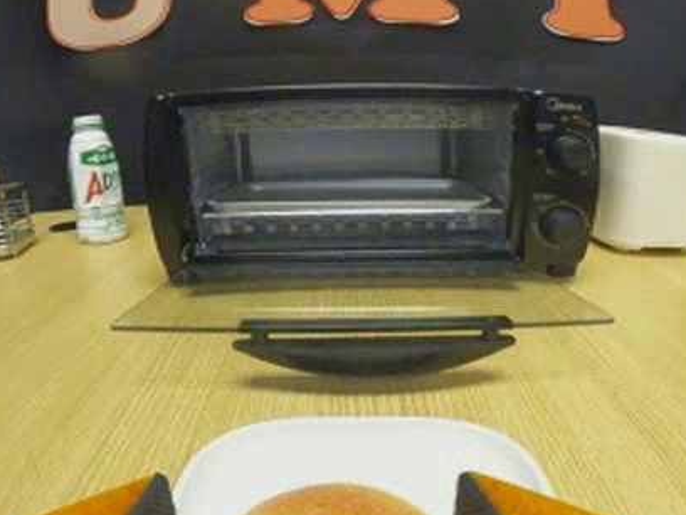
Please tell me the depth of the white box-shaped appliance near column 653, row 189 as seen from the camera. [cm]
50.6 cm

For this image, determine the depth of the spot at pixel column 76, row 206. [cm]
60.4 cm

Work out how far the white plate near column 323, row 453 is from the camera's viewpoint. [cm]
23.0 cm

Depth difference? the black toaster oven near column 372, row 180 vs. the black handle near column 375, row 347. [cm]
29.9 cm

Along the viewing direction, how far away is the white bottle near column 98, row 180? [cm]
59.8 cm

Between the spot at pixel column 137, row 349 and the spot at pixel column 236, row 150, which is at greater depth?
the spot at pixel column 236, row 150

